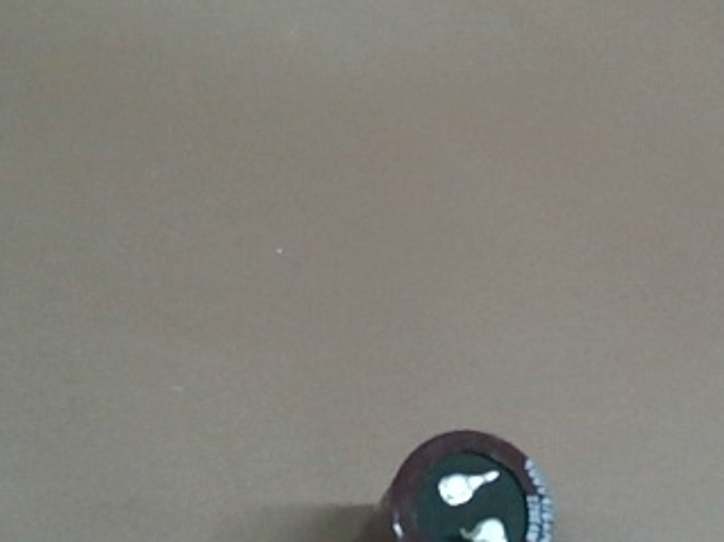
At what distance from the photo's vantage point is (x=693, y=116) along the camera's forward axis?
0.916 ft

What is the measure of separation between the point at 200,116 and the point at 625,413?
136 mm

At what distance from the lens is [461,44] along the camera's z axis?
0.275 m

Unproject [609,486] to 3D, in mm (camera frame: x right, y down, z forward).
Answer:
(60, 52, 206)

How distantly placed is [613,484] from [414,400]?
0.053 m

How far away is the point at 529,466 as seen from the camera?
0.515 feet

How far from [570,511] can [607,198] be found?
0.097 metres

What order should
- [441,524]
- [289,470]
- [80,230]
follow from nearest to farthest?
[441,524] → [289,470] → [80,230]

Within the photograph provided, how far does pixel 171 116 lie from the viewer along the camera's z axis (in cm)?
24.1

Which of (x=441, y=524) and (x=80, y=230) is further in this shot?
(x=80, y=230)

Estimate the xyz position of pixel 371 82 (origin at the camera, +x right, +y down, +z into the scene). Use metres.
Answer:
(0.003, -0.055, 0.260)

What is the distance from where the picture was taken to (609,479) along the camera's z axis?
207mm

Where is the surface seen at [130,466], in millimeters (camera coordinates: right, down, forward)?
(-48, 41, 192)

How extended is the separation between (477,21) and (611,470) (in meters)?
0.151

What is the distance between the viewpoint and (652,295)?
0.781 feet

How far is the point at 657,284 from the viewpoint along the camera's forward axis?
0.240m

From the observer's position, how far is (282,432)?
0.658ft

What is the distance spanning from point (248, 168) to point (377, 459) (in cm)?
8.4

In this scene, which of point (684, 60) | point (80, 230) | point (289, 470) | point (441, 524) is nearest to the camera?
point (441, 524)

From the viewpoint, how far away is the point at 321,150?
24.4cm

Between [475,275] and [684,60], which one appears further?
[684,60]

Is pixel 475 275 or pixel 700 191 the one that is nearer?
pixel 475 275

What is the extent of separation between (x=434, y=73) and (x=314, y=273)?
81 millimetres
